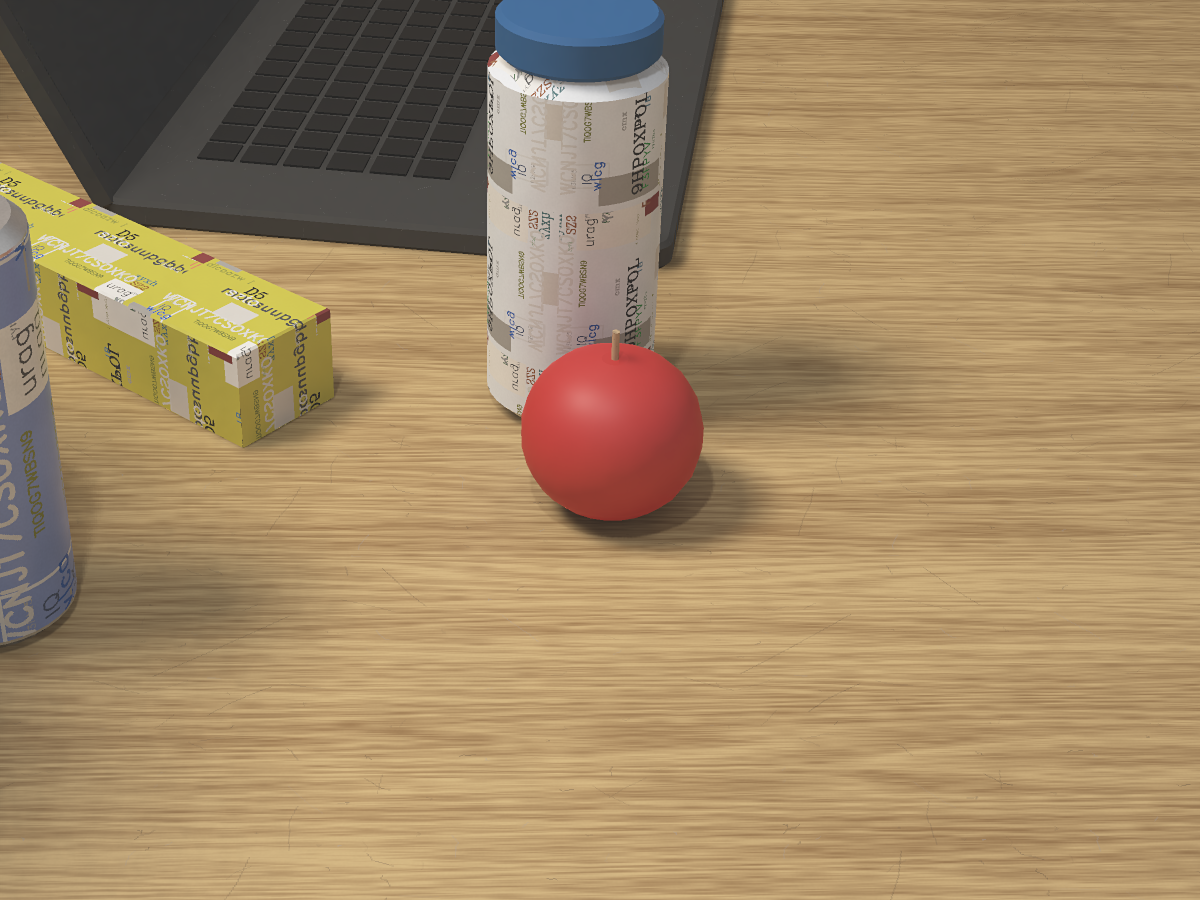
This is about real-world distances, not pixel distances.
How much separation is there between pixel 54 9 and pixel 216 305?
204 millimetres

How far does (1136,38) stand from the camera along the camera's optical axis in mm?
1064

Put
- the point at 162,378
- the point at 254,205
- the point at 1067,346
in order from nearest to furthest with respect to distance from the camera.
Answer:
the point at 162,378 < the point at 1067,346 < the point at 254,205

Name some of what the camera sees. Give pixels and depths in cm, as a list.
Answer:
- jar (572,182): 66.5 cm

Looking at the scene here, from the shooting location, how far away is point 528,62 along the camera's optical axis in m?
0.65

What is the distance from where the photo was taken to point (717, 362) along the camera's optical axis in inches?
30.24

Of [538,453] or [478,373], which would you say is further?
[478,373]

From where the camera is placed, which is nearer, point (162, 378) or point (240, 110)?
point (162, 378)

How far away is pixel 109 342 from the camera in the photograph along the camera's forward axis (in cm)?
73.1

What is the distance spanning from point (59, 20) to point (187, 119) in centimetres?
8.4

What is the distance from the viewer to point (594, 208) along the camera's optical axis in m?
0.67

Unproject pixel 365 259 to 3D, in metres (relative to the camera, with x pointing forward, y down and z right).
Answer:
(0.829, -0.078, -0.096)

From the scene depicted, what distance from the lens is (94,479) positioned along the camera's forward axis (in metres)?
0.69

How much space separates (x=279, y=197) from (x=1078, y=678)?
40.4 centimetres

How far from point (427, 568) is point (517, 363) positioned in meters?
0.09

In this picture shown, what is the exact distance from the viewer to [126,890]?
530 mm

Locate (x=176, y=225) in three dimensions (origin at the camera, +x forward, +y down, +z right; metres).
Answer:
(0.843, -0.094, -0.177)

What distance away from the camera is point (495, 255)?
69.8cm
